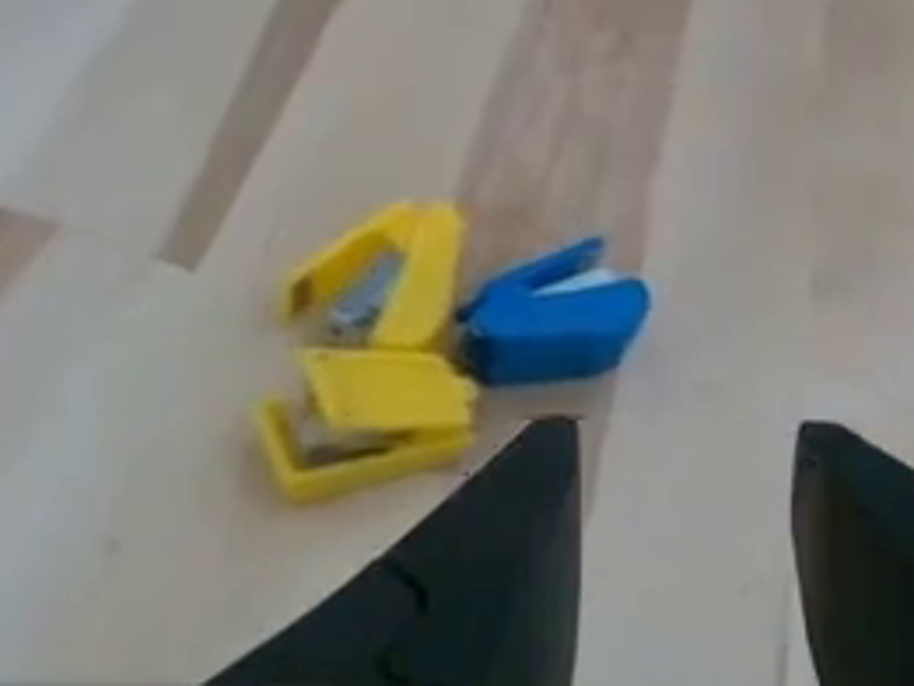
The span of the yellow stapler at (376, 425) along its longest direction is 0.04 m.
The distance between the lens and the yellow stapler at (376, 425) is 0.20 m.
